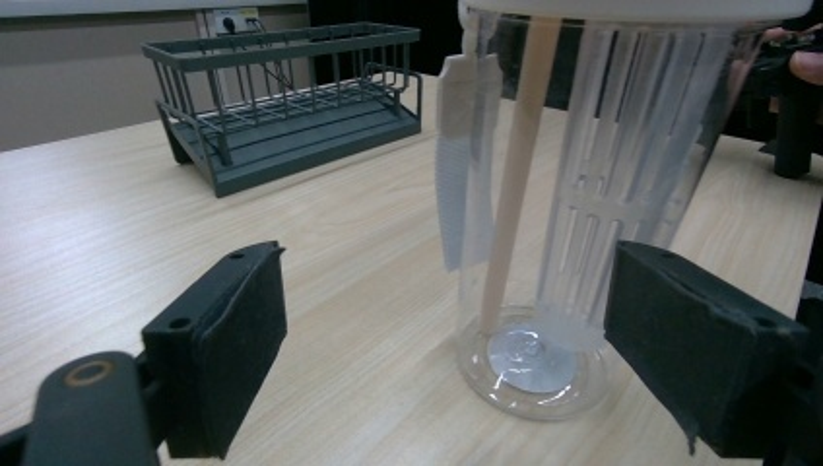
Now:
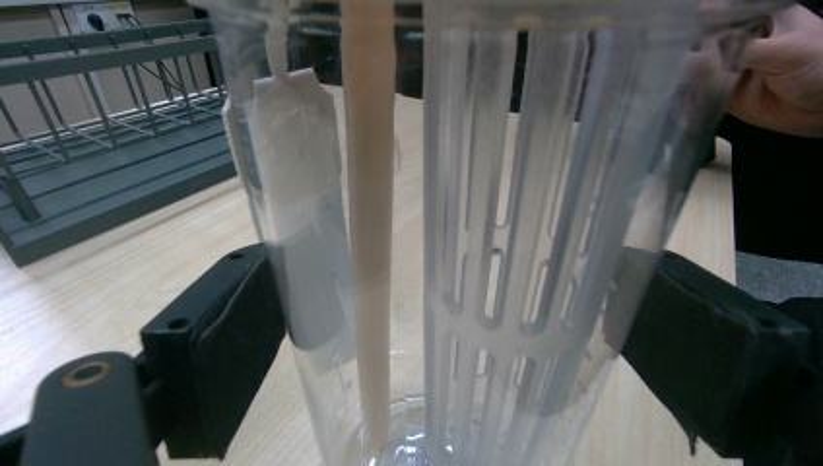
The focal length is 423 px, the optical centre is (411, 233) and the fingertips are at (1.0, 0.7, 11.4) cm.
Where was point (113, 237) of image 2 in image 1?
[280, 185]
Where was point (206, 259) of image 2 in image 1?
[348, 207]
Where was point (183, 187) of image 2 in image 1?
[326, 154]
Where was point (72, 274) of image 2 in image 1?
[255, 206]
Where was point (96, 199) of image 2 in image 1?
[268, 155]
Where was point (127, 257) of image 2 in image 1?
[291, 199]
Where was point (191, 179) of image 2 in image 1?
[333, 149]
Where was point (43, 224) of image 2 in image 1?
[235, 169]
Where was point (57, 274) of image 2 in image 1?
[245, 205]
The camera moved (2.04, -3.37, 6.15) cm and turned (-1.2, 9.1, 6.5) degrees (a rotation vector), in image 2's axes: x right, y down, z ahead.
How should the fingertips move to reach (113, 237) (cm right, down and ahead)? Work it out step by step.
Match in image 1: (280, 185)
Lens distortion: small
With the camera's turn undone = (280, 185) rotated by (1.2, -9.1, -6.5) degrees = (196, 193)
Disparity in x = 196 - 113 = 83 px
Pixels from centre = 196 - 411 = -215 px
Depth = (focal length * move right - pixels from centre * move ahead) / disparity = (423 * 2.04 - (-215) * 6.15) / 83 = (862.92 - (-1322.25)) / 83 = 2185.17 / 83 = 26.3 cm
Right of the camera: about -18.8 cm
Down from the camera: about 0.3 cm
Offset = (right, down, depth) - fingertips = (-18.8, 0.3, 26.3) - (1.0, 0.7, 11.4) = (-19.8, -0.4, 14.9) cm
Between the fingers? no
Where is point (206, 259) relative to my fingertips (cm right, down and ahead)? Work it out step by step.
Match in image 1: (348, 207)
Lens distortion: small
With the camera's turn undone = (348, 207) rotated by (1.2, -9.1, -6.5) degrees = (274, 208)
Disparity in x = 274 - 206 = 68 px
Pixels from centre = 274 - 411 = -137 px
Depth = (focal length * move right - pixels from centre * move ahead) / disparity = (423 * 2.04 - (-137) * 6.15) / 68 = (862.92 - (-842.55)) / 68 = 1705.47 / 68 = 25.1 cm
Right of the camera = (x - centre x) * depth / focal length = (206 - 411) * 25.1 / 423 = -12.2 cm
Down from the camera = (y - centre y) * depth / focal length = (259 - 233) * 25.1 / 423 = 1.5 cm
Offset = (right, down, depth) - fingertips = (-12.2, 1.5, 25.1) - (1.0, 0.7, 11.4) = (-13.2, 0.8, 13.7) cm
Between the fingers? no
